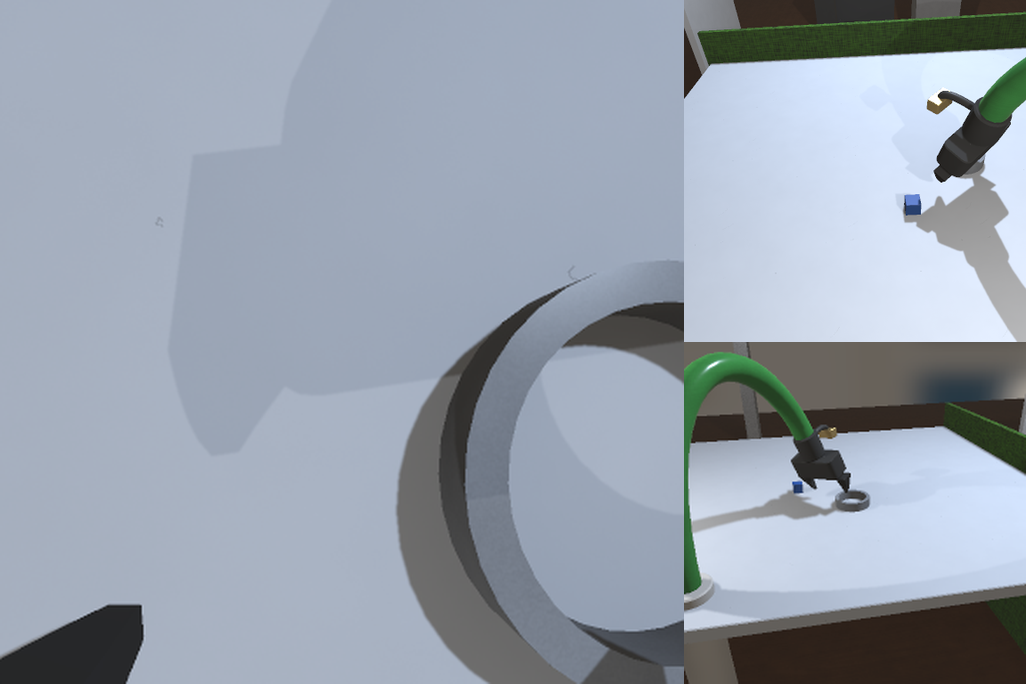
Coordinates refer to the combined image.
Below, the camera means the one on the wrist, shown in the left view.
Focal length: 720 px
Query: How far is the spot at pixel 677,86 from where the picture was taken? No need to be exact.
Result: The range from the camera to the spot at pixel 677,86 is 19 centimeters.
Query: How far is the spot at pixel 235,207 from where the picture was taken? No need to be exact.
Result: The range from the camera to the spot at pixel 235,207 is 17 centimeters.
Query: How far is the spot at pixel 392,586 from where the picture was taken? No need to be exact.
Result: The range from the camera to the spot at pixel 392,586 is 17 centimeters.
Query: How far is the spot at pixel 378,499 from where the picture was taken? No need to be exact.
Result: The range from the camera to the spot at pixel 378,499 is 17 centimeters.
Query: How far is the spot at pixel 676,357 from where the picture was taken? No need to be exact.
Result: The range from the camera to the spot at pixel 676,357 is 18 centimeters.
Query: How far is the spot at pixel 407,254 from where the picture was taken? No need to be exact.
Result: The range from the camera to the spot at pixel 407,254 is 18 centimeters.
